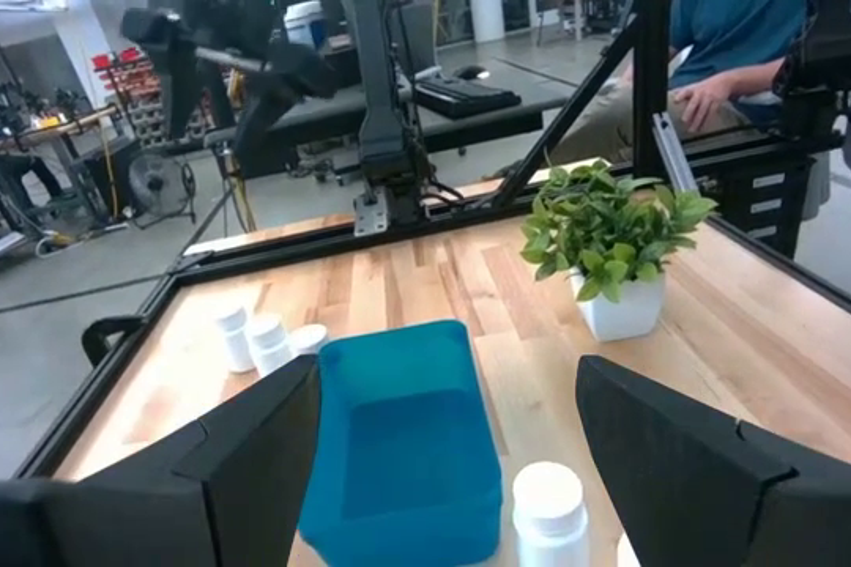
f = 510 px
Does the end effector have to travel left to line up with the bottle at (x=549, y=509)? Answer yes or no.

No

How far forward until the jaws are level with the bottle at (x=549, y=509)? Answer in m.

0.106 m

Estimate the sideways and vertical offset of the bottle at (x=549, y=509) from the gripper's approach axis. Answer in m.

0.061 m to the right, 0.134 m down

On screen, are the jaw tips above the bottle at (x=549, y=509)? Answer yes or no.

Yes

